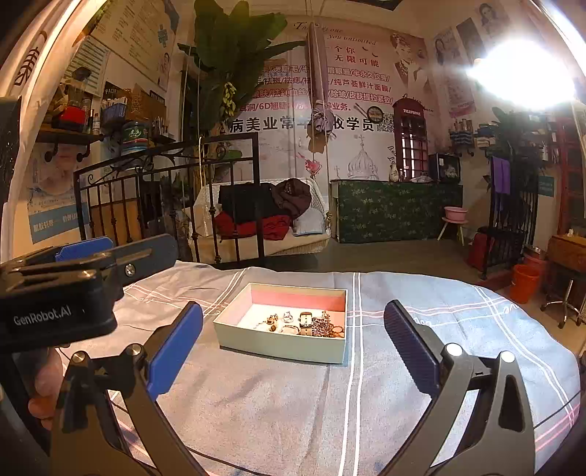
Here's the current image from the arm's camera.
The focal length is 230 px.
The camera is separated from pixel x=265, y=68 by 239 cm.
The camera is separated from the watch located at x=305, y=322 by 39 cm.
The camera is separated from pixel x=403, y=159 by 276 cm.
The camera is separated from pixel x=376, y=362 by 27 cm.
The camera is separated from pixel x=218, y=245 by 159 cm.
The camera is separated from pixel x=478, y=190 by 221 cm.
